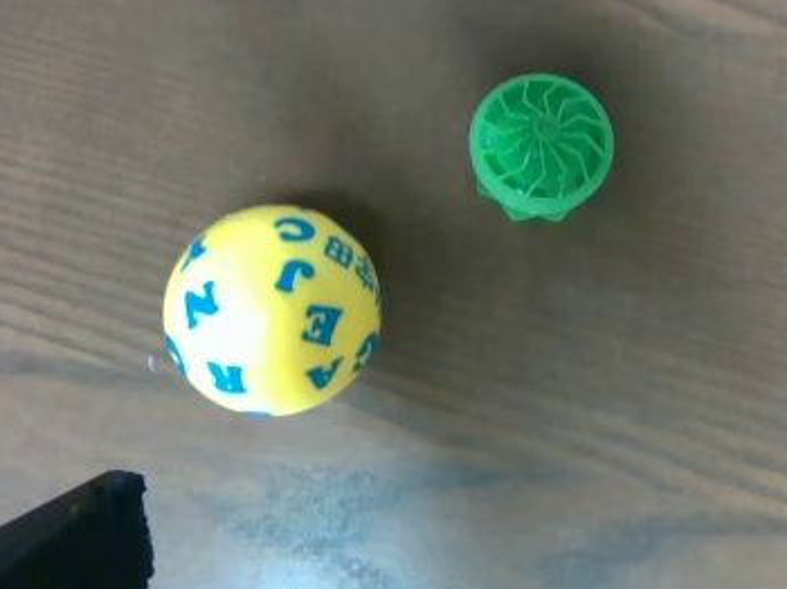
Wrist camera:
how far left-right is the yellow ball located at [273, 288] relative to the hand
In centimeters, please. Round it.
left 6 cm
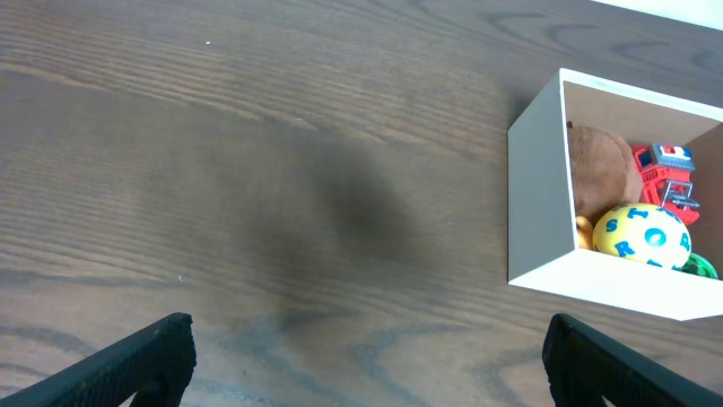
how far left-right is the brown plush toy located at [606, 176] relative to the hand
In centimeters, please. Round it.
right 21 cm
